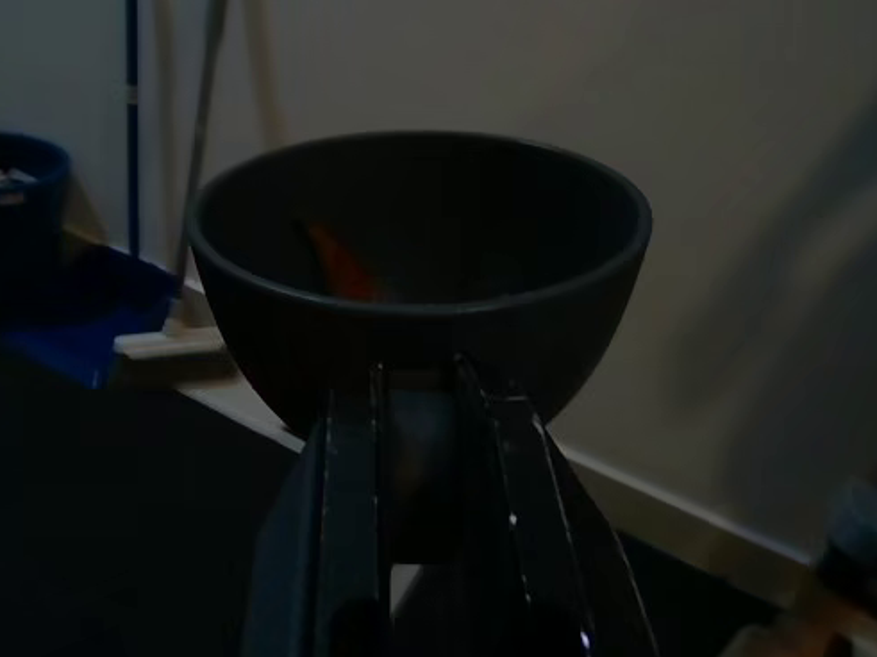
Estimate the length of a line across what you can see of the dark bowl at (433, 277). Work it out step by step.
Physical size ≈ 7.6 cm
Edge pixels: (207, 289), (638, 267)
Size in pixels = √((638 − 207)² + (289 − 267)²) = 432 px
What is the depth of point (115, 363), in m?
1.161
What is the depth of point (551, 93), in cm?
87.3
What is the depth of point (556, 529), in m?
0.070
